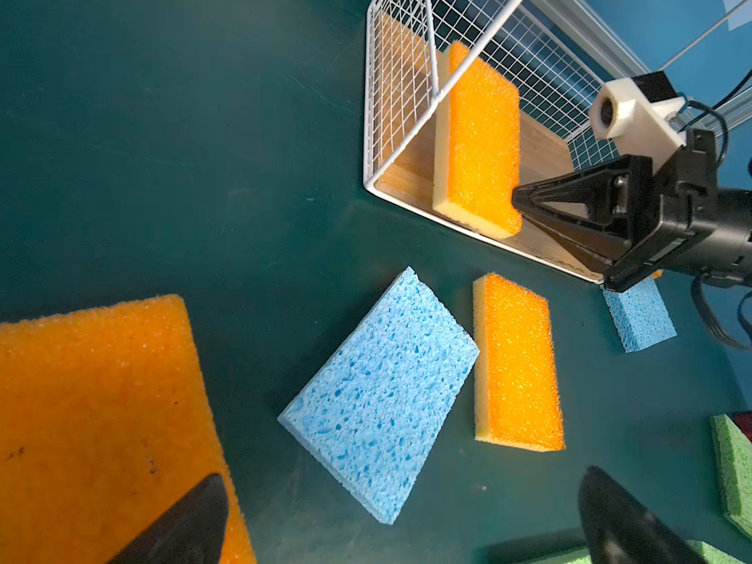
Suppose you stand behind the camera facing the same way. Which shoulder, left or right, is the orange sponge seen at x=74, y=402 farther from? right
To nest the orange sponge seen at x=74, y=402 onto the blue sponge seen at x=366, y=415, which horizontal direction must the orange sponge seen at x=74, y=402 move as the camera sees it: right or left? right
